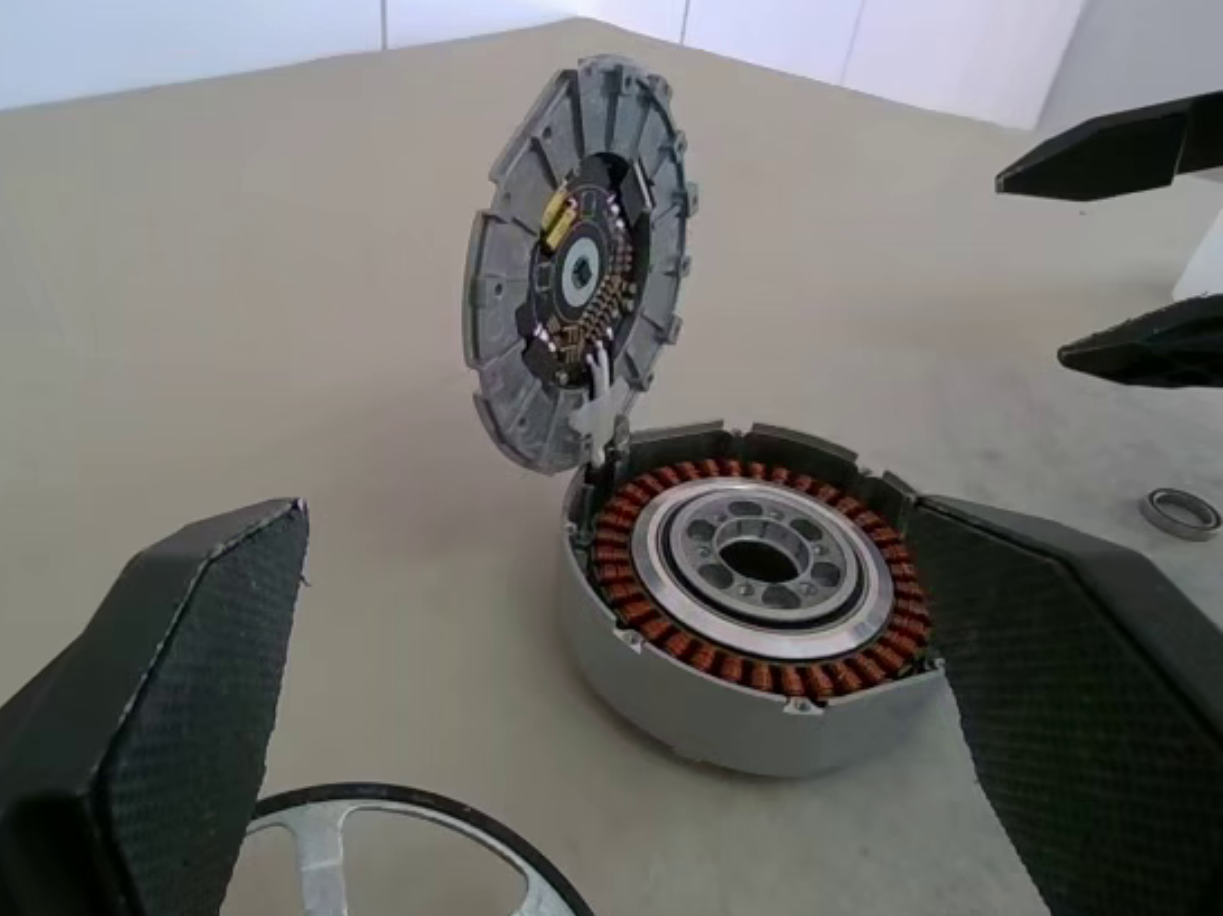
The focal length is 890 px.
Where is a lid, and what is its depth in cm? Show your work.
Location: (579, 263)
Opposite edges: (545, 471), (609, 57)
Size in pixels = √((609 - 545)² + (471 - 57)²) = 419 px
Real size ≈ 7.7 cm
Depth = focal length × real size / size in pixels = 890 × 7.7 / 419 = 16.4 cm
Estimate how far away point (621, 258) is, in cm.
18.7
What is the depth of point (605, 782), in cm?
17.4
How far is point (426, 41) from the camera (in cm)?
72.5
